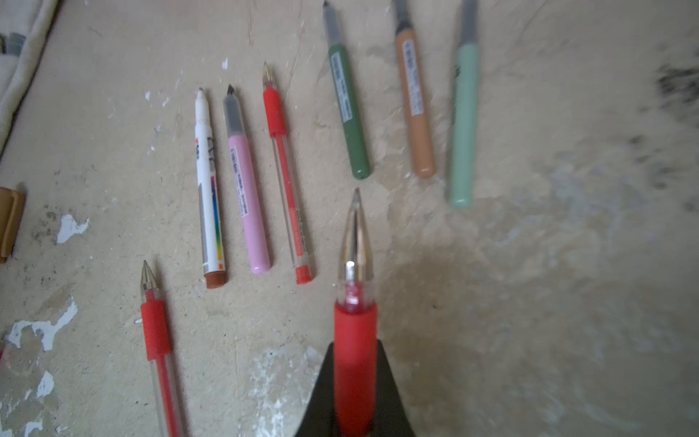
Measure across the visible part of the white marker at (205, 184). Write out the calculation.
True size ≈ 12.6 cm
Opposite edges: (196, 93), (216, 287)
Size in pixels = √((216 - 196)² + (287 - 93)²) = 195 px
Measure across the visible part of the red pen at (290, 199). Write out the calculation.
True size ≈ 13.7 cm
Opposite edges: (266, 64), (305, 283)
Size in pixels = √((305 - 266)² + (283 - 64)²) = 222 px
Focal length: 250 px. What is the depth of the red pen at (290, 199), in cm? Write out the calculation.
Depth = focal length × true size / size in pixels = 250 × 13.7 / 222 = 15.4 cm
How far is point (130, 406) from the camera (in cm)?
14.0
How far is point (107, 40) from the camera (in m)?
0.224
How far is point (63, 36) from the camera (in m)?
0.242
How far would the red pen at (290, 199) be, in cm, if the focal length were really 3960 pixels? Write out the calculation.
Depth = focal length × true size / size in pixels = 3960 × 13.7 / 222 = 244.4 cm
